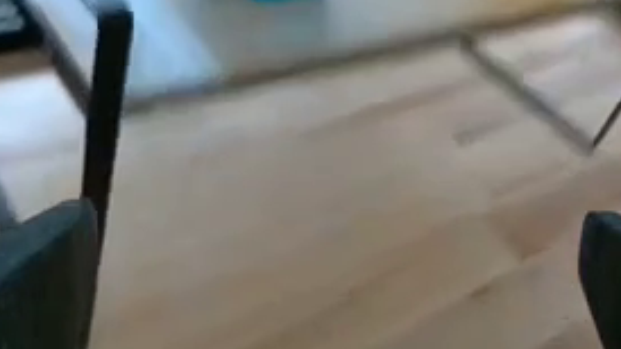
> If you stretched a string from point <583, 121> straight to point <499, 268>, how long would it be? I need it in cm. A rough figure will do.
20
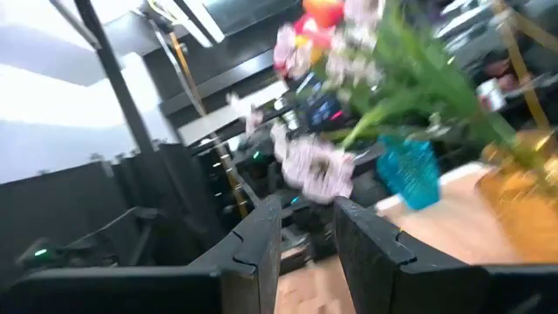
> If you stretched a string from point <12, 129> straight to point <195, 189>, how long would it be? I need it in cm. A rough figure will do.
151
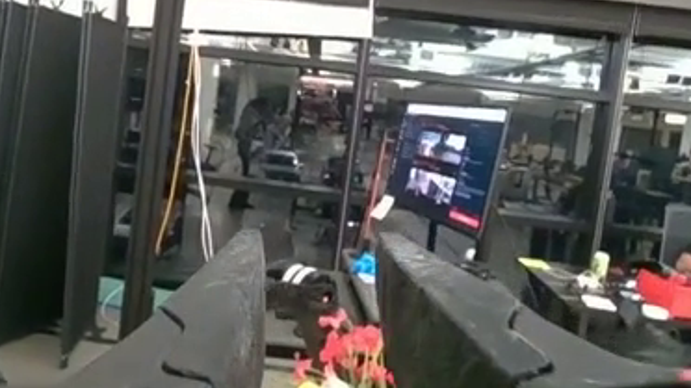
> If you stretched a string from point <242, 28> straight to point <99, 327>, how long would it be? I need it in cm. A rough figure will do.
188
